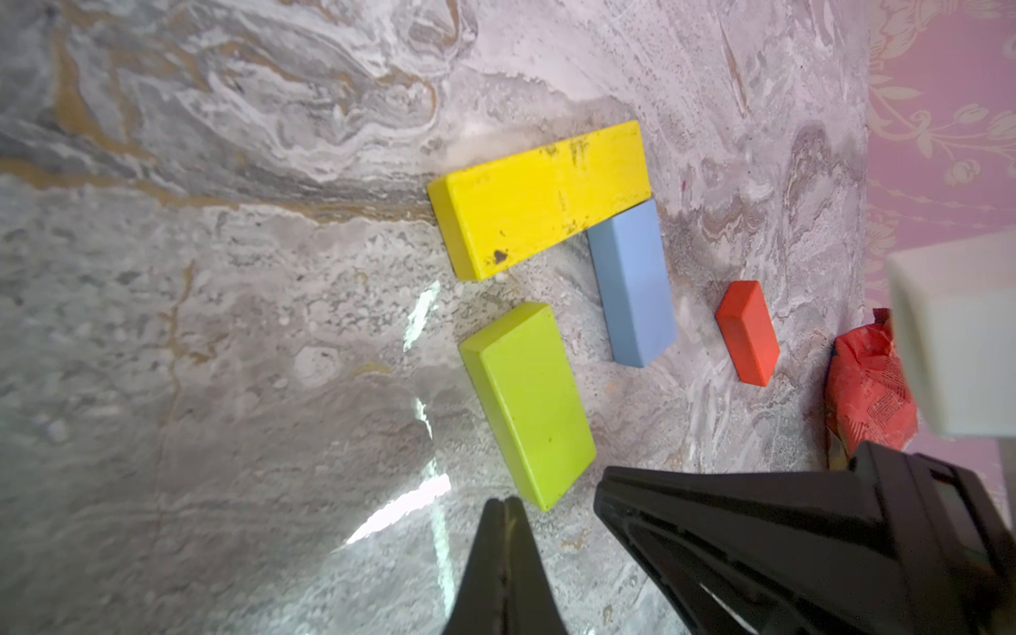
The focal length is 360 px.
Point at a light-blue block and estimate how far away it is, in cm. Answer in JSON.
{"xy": [626, 241], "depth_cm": 13.8}
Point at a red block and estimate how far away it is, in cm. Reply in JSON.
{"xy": [742, 316], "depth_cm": 20.1}
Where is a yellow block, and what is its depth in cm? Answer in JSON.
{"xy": [516, 203], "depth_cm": 10.7}
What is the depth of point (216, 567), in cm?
8.2
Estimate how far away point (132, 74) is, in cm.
7.0
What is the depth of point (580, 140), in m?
0.12
